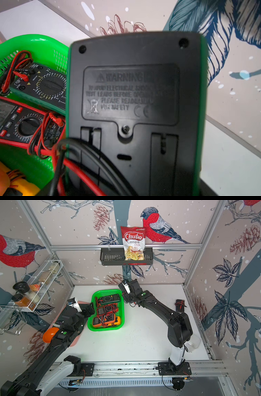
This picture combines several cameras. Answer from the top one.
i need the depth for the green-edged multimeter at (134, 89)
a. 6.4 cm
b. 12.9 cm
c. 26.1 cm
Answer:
a.
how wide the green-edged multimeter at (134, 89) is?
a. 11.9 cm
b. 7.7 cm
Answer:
b.
